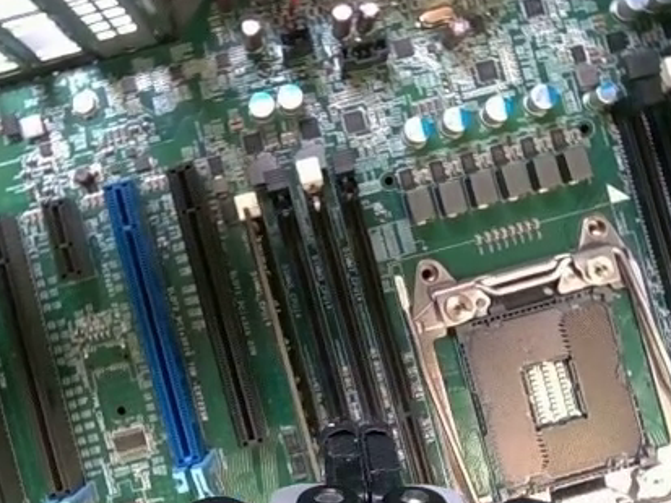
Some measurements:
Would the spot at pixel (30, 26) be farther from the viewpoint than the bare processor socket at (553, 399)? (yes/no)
No
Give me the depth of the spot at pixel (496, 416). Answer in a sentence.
It's 204 millimetres away.
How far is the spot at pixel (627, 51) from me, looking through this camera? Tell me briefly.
215 millimetres or so.
